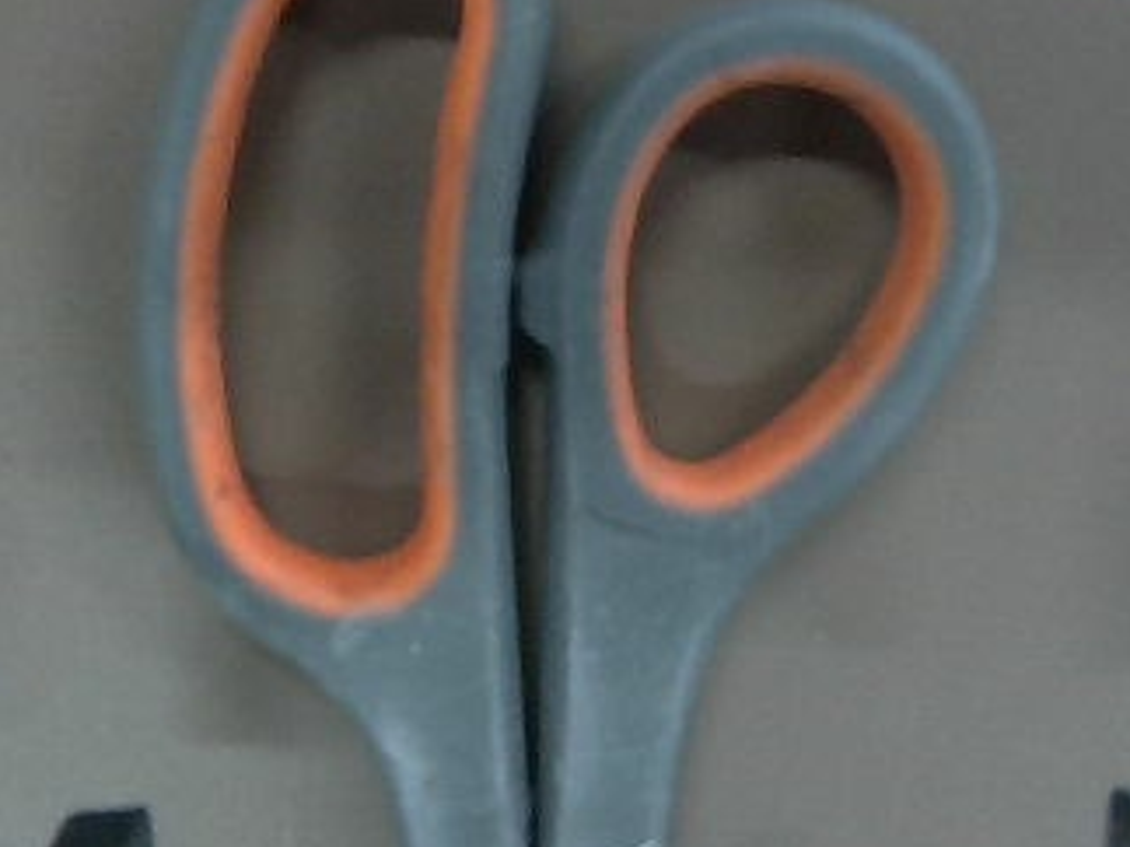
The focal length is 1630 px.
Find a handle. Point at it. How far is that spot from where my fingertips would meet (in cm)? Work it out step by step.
Where the fingertips would meet: at (621, 839), depth: about 16.0 cm
Handle: at (404, 631), depth: about 15.3 cm
Ahead = object depth - fingertip depth = 15.3 - 16.0 = -0.7 cm
Right of the fingertips: about -2.1 cm
Down from the fingertips: about -2.2 cm
Straight-line distance = sqrt(ahead^2 + right^2 + down^2) = sqrt((-0.7)^2 + (-2.1)^2 + (-2.2)^2) = 3.1 cm
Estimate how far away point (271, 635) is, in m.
0.15
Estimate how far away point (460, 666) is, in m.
0.15
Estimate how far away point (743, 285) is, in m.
0.16
